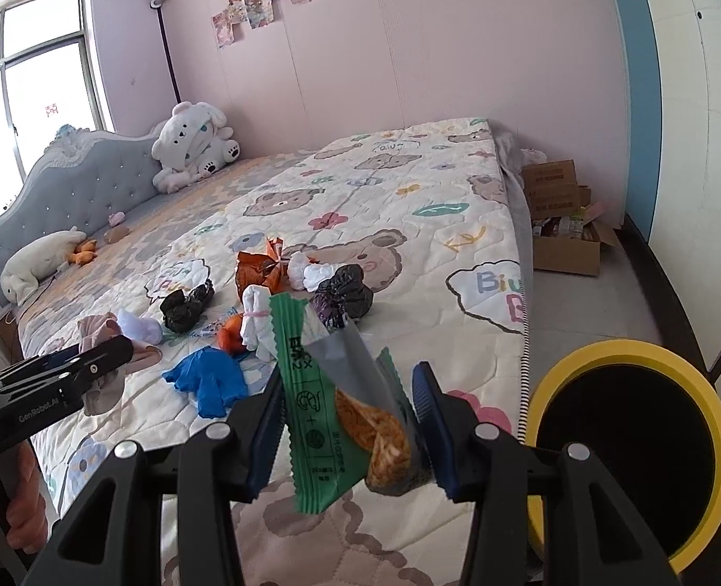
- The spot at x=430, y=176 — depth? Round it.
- Approximately 78 cm.
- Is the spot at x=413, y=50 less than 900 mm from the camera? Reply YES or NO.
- NO.
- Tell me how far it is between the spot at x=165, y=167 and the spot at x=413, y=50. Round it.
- Approximately 174 cm.
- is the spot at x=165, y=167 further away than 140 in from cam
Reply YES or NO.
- NO.
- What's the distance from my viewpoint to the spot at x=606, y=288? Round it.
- Approximately 109 cm.
